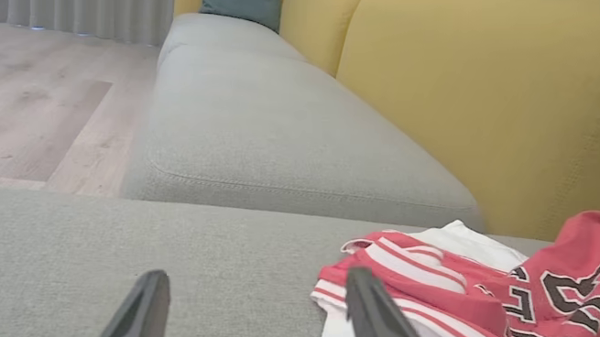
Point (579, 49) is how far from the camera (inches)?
Its depth is about 27.5 in.
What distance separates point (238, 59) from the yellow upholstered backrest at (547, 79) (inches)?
Looks like 31.1 in.
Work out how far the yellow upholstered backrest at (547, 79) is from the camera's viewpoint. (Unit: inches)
28.9 in.
